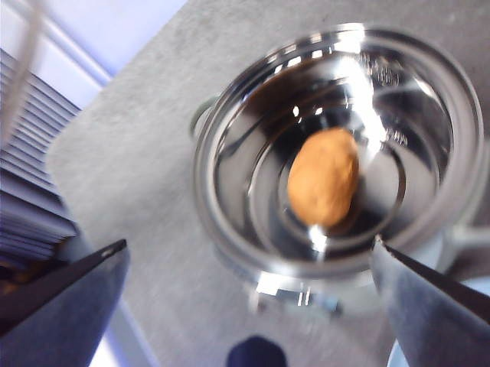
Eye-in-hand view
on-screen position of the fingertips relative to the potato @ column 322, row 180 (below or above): below
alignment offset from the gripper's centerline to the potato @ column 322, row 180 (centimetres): 6.3 right, 3.4 down
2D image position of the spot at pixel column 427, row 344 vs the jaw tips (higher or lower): lower
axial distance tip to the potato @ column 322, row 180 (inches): 6.5
